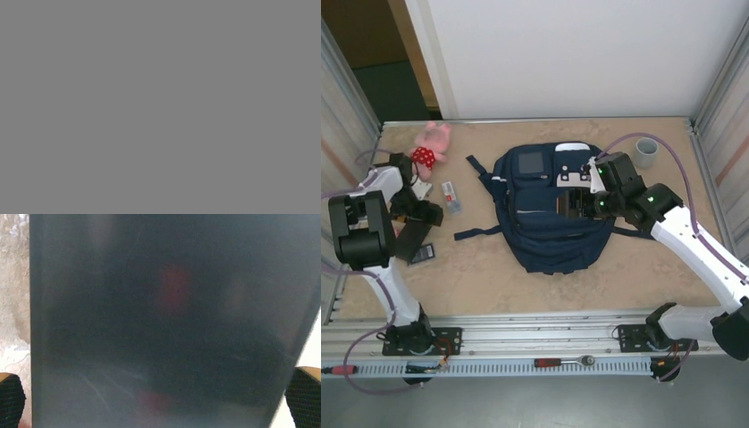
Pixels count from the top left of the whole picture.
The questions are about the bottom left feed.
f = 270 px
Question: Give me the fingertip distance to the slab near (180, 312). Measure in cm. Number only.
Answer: 4.1

